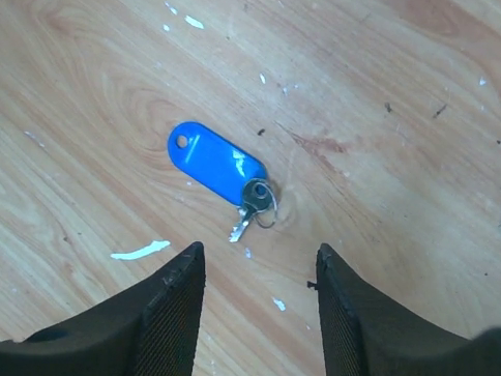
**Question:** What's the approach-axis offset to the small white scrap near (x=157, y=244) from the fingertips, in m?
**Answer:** 0.036

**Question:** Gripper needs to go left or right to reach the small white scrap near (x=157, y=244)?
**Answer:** left

